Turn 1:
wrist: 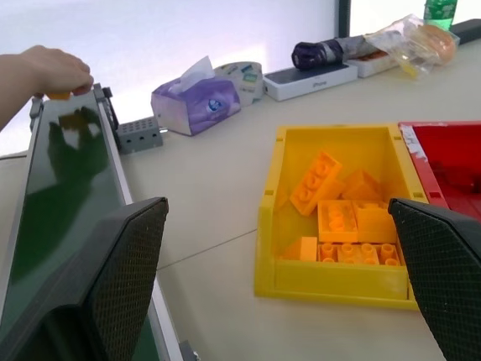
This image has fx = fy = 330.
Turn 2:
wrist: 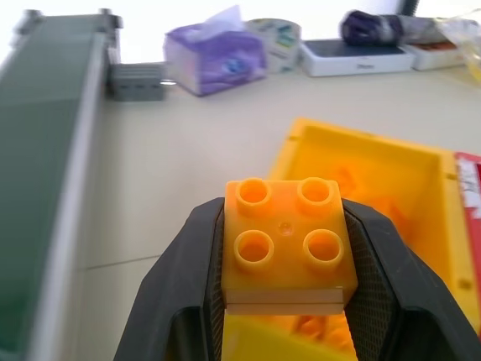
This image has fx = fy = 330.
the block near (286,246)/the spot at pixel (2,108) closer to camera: the block near (286,246)
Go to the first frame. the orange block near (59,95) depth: 48.3 centimetres
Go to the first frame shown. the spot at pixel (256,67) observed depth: 64.6 centimetres
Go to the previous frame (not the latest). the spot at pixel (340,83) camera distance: 66.1 centimetres
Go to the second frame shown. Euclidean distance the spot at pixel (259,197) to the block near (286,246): 1.7 centimetres
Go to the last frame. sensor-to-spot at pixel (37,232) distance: 18.0 centimetres
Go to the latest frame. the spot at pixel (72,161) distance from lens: 23.2 centimetres
